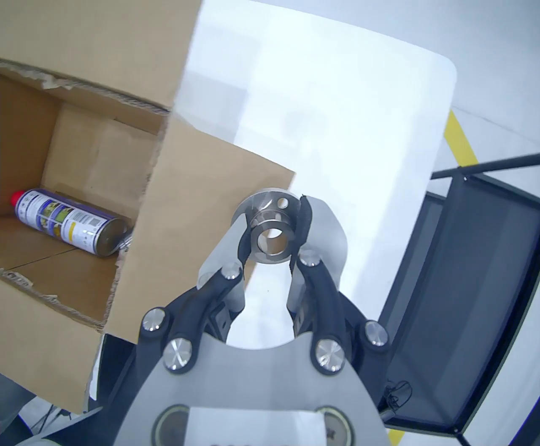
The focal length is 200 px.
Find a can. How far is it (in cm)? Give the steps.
Position in the image: (83, 227)
Endpoints: (61, 239), (76, 202)
Size in pixels = √((76 - 61)² + (239 - 202)²) = 40 px
Actual size ≈ 6.0 cm
Depth = focal length · actual size / size in pixels = 200 · 6.0 / 40 = 30.0 cm
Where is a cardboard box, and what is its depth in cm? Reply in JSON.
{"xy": [100, 138], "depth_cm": 33.2}
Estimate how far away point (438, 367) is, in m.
0.559
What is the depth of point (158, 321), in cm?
7.2
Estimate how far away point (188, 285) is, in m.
0.194
